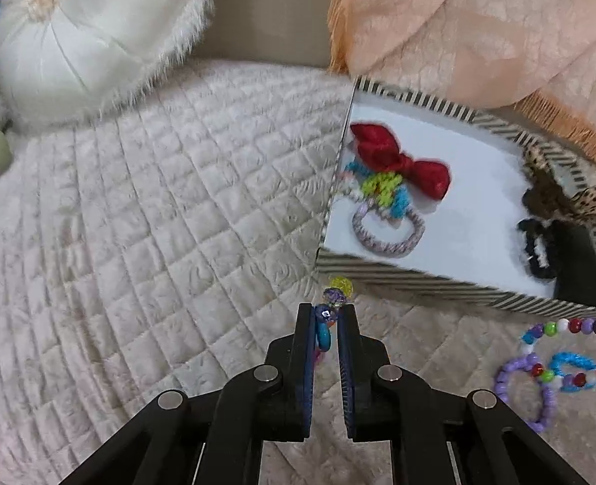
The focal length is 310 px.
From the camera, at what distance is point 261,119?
1.026 ft

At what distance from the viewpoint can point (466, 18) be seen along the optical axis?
0.896 ft

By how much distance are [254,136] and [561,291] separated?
0.344m

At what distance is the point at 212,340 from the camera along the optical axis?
0.645ft

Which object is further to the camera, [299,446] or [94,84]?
[94,84]

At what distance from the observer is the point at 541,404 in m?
0.171

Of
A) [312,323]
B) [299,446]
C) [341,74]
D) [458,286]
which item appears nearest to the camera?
[312,323]

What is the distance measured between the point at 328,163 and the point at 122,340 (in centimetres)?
23.2

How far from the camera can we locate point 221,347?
0.194 meters

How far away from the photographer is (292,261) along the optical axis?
0.232 m

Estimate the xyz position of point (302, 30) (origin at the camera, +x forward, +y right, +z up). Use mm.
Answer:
(365, -1, 300)

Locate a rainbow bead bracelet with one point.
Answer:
(334,296)

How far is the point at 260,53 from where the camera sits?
0.406 metres

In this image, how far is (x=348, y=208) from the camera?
24.9cm

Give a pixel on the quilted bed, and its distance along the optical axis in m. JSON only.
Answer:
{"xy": [127, 239], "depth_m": 0.231}

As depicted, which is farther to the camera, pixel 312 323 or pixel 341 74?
pixel 341 74

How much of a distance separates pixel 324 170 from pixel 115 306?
21.3cm

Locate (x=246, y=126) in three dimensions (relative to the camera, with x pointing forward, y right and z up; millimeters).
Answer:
(307, -55, 122)

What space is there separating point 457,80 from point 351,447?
0.425m
